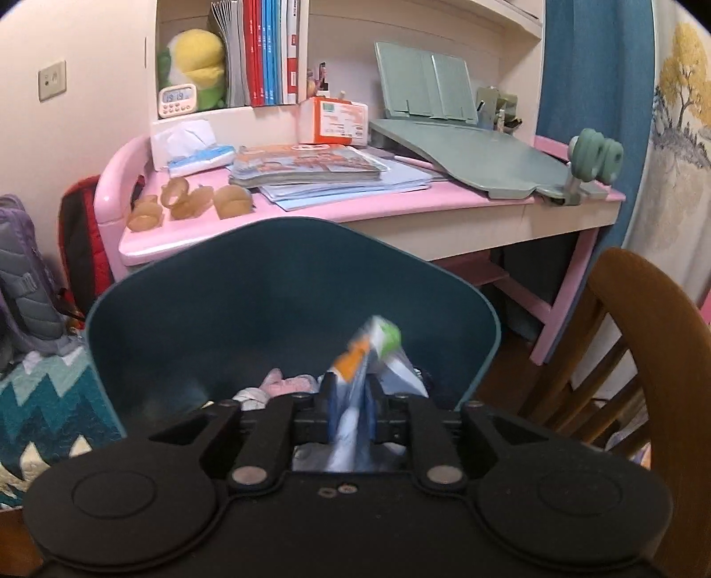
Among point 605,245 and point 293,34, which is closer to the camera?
point 293,34

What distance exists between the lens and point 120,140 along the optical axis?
1.881 feet

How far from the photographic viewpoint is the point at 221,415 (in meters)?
0.080

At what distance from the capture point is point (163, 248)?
0.842 feet

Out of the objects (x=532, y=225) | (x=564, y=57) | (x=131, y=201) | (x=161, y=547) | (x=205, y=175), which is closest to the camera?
(x=161, y=547)

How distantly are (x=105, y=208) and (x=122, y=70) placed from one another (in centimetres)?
56.3

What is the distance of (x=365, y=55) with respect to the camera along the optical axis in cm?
70.3

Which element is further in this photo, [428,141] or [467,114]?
[467,114]

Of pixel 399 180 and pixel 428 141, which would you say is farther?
pixel 428 141

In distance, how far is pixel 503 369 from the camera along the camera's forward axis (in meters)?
1.119

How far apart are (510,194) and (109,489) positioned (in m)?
0.501

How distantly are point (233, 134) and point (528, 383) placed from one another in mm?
1186

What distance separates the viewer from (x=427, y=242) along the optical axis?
41.7 centimetres

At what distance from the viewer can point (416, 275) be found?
25.4 centimetres

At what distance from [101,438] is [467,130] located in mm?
1043

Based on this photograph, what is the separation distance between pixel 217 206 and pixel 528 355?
1260 millimetres

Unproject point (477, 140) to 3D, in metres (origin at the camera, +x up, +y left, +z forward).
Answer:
(0.356, -0.278, 0.628)

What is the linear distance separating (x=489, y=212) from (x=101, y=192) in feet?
1.630

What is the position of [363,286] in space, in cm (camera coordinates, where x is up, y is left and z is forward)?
(1.4, -1.1, 29.1)

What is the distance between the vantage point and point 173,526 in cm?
3.8

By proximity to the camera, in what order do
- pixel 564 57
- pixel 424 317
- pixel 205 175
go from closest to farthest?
1. pixel 424 317
2. pixel 205 175
3. pixel 564 57

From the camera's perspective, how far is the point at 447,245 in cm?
43.7

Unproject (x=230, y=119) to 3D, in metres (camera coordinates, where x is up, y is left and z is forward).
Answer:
(0.337, 0.221, 0.515)
